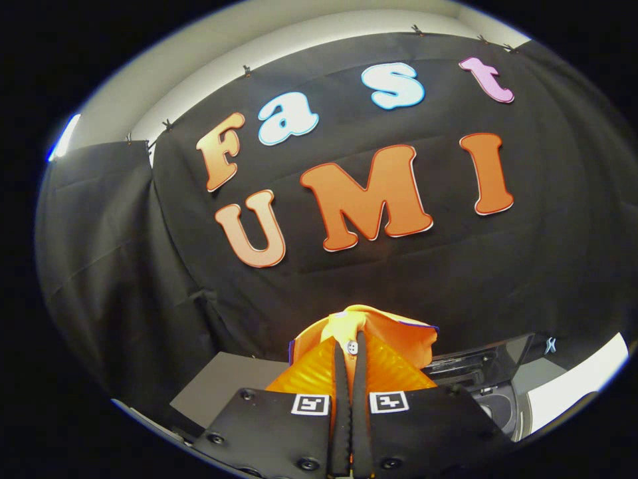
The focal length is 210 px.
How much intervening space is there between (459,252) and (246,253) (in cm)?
81.2

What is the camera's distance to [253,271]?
0.87 meters

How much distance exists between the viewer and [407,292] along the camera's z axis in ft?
2.31

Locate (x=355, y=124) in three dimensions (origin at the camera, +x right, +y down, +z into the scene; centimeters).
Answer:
(10.2, -42.6, 59.1)

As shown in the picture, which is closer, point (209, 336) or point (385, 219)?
point (385, 219)

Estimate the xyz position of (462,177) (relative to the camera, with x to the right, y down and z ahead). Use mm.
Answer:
(445, -231, 542)

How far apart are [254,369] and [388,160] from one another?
0.79m

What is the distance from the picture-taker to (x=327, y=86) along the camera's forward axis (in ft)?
1.87

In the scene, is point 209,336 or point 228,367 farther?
point 209,336

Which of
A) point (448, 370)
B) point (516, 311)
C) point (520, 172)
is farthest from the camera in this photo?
point (516, 311)

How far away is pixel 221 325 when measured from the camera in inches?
41.91

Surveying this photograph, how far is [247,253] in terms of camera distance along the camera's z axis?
85.4 centimetres

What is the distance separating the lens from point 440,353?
2.397 ft

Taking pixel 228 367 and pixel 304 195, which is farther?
pixel 304 195

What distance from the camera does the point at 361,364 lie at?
0.09 metres

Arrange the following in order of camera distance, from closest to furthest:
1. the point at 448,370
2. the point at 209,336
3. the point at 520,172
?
the point at 448,370
the point at 520,172
the point at 209,336

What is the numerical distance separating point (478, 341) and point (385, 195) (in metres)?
0.87

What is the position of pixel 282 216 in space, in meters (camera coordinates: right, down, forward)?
(-0.129, -0.092, 0.749)

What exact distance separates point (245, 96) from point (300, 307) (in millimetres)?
1064

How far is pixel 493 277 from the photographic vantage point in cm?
59.2

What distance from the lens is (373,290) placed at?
738 millimetres

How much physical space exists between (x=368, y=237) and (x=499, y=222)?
47.9 centimetres

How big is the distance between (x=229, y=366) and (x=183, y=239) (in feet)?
2.56
